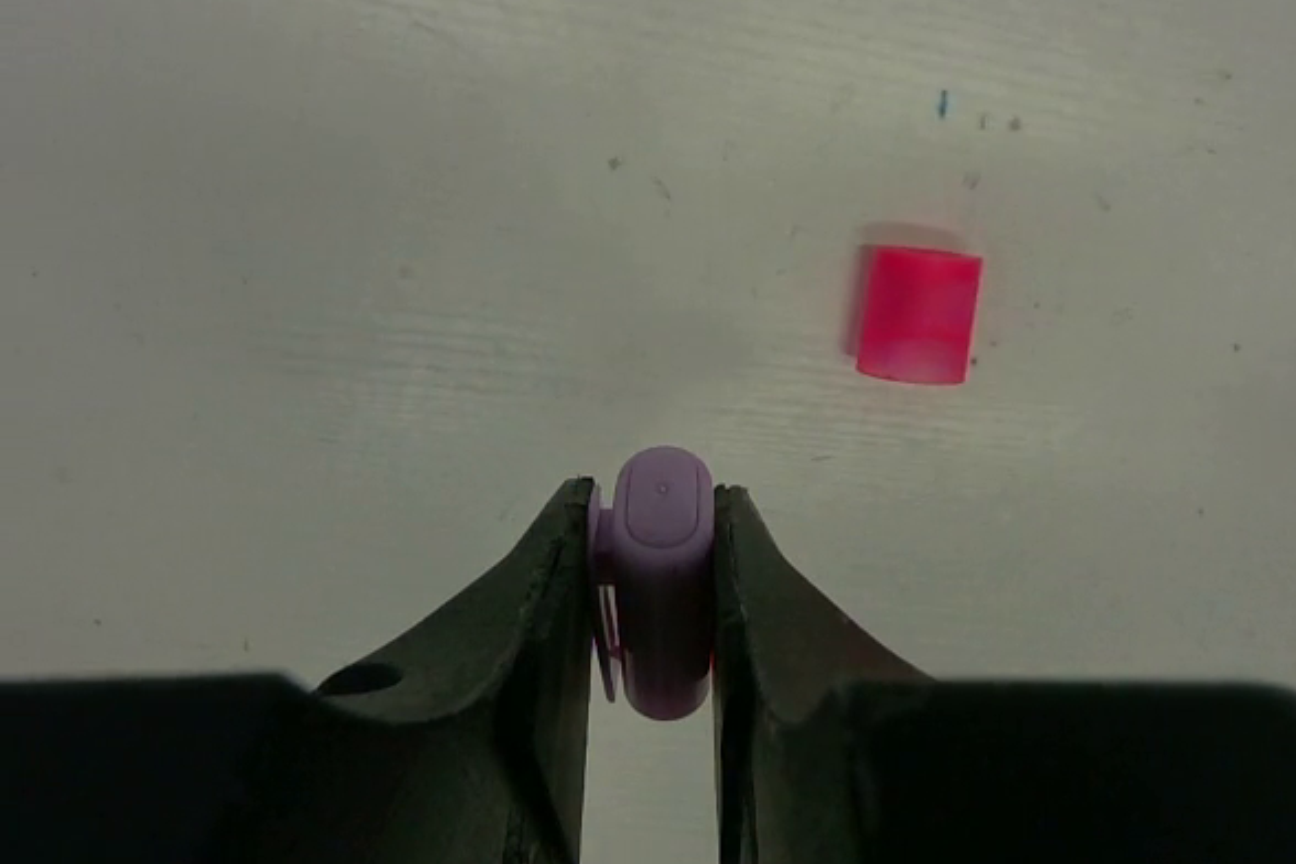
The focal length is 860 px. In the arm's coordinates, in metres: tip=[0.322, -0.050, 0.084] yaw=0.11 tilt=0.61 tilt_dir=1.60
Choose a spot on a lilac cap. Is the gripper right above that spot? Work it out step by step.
Lilac cap: at (653, 543)
Spot straight below the gripper: (671, 494)
Offset right in the picture ≈ -0.003 m
Offset up in the picture ≈ 0.007 m, ignoring height (the point only appears below the landing spot because of the viewpoint)
Picture right, in the arm's axes = (cos(yaw), sin(yaw)) = (cos(0.11), sin(0.11)) = (0.994, 0.110)
Picture up, in the arm's axes = (-sin(yaw), cos(yaw)) = (-0.110, 0.994)
Move = offset right × picture right + offset up × picture up = -0.003 × (0.994, 0.110) + 0.007 × (-0.110, 0.994) = (-0.004, 0.007) m
Goal = tip + move = (0.322, -0.050) + (-0.004, 0.007) = (0.318, -0.043) m
Length of the move = √((-0.004)² + 0.007²) = 0.008 m
Lined up (within 0.02 m)? 0.008 < 0.02, so yes
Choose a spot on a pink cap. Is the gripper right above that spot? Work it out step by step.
Pink cap: at (922, 292)
Spot straight below the gripper: (671, 494)
Offset right in the picture ≈ 0.059 m
Offset up in the picture ≈ 0.026 m
Picture right, in the arm's axes = (cos(yaw), sin(yaw)) = (cos(0.11), sin(0.11)) = (0.994, 0.110)
Picture up, in the arm's axes = (-sin(yaw), cos(yaw)) = (-0.110, 0.994)
Move = offset right × picture right + offset up × picture up = 0.059 × (0.994, 0.110) + 0.026 × (-0.110, 0.994) = (0.056, 0.032) m
Goal = tip + move = (0.322, -0.050) + (0.056, 0.032) = (0.378, -0.018) m
Length of the move = √(0.056² + 0.032²) = 0.064 m
Lined up (within 0.02 m)? 0.064 ≥ 0.02, so no
